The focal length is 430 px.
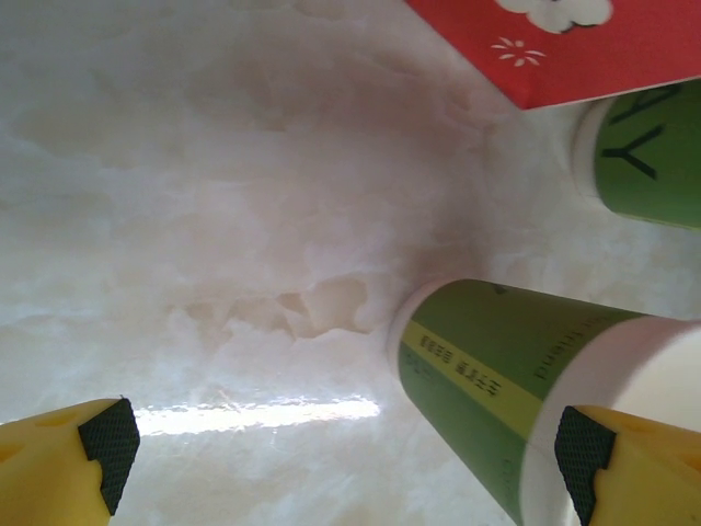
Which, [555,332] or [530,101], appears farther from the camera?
[530,101]

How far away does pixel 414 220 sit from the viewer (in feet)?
0.639

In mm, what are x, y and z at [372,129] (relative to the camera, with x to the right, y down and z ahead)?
(12, -57, 179)

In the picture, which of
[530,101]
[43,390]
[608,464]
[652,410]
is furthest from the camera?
[530,101]

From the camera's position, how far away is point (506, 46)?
16.6 centimetres

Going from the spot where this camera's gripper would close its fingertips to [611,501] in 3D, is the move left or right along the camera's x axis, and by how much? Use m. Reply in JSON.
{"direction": "right", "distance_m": 0.048}

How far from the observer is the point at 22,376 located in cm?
14.6

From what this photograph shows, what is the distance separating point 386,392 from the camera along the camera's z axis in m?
0.207

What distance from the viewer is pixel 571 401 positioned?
104 mm

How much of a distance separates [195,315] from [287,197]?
2.27 inches

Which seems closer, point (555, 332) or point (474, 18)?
point (555, 332)

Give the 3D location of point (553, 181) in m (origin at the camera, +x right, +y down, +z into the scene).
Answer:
(0.109, -0.044, 0.223)

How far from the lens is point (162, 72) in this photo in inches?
5.72

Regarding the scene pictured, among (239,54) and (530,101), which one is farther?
(530,101)

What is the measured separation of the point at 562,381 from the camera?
0.359 ft

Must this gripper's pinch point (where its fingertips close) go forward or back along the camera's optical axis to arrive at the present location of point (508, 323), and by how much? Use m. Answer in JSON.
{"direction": "forward", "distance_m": 0.047}

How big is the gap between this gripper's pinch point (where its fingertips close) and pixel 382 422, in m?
0.124

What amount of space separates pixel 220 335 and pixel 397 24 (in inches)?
5.67

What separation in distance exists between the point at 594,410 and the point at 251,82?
146 millimetres

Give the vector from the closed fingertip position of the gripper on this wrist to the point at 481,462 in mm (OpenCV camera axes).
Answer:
(42, 27, 39)

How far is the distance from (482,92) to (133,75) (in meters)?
0.145

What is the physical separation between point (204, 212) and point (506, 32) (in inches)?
5.12

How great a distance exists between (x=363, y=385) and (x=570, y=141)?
0.534 feet

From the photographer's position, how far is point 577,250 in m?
0.239

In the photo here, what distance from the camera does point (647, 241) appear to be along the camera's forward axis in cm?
26.2

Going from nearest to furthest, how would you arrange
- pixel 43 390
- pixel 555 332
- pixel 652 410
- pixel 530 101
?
pixel 652 410 → pixel 555 332 → pixel 43 390 → pixel 530 101

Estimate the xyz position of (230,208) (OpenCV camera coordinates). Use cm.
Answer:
(-4.3, -2.2, 16.3)
